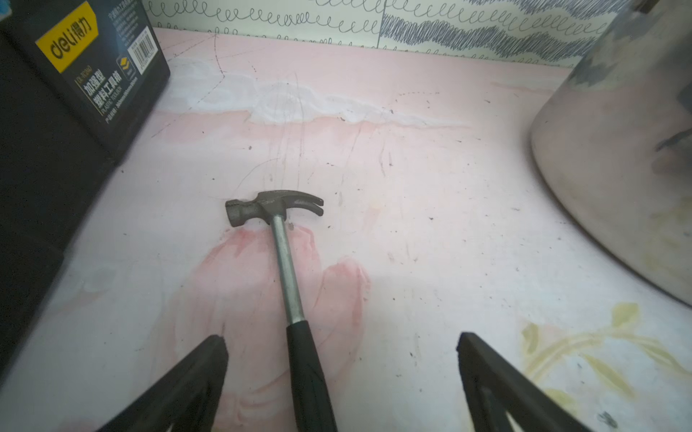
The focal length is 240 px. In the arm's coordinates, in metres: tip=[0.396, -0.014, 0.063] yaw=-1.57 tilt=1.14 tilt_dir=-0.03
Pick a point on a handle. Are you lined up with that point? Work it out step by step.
Handle: pixel (311, 401)
Going straight down, the gripper lands at: (336, 365)
Error right in the picture ≈ -0.012 m
Error up in the picture ≈ -0.015 m
Picture right, in the arm's axes = (cos(yaw), sin(yaw)) = (cos(-1.57), sin(-1.57)) = (0.001, -1.000)
Picture up, in the arm's axes = (-sin(yaw), cos(yaw)) = (1.000, 0.001)
Move = error right × picture right + error up × picture up = -0.012 × (0.001, -1.000) + (-0.015) × (1.000, 0.001) = (-0.015, 0.012) m
Target = tip + move = (0.396, -0.014) + (-0.015, 0.012) = (0.381, -0.002) m
Length of the move = √((-0.015)² + 0.012²) = 0.019 m
Lined up (within 0.02 m)? 0.019 < 0.02, so yes
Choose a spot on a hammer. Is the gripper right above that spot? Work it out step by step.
Hammer: pixel (267, 207)
Going straight down, the gripper lands at: (336, 365)
Error right in the picture ≈ -0.048 m
Error up in the picture ≈ 0.084 m
Picture right, in the arm's axes = (cos(yaw), sin(yaw)) = (cos(-1.57), sin(-1.57)) = (0.001, -1.000)
Picture up, in the arm's axes = (-sin(yaw), cos(yaw)) = (1.000, 0.001)
Move = error right × picture right + error up × picture up = -0.048 × (0.001, -1.000) + 0.084 × (1.000, 0.001) = (0.084, 0.048) m
Target = tip + move = (0.396, -0.014) + (0.084, 0.048) = (0.480, 0.034) m
Length of the move = √(0.084² + 0.048²) = 0.097 m
Lined up (within 0.02 m)? 0.097 ≥ 0.02, so no
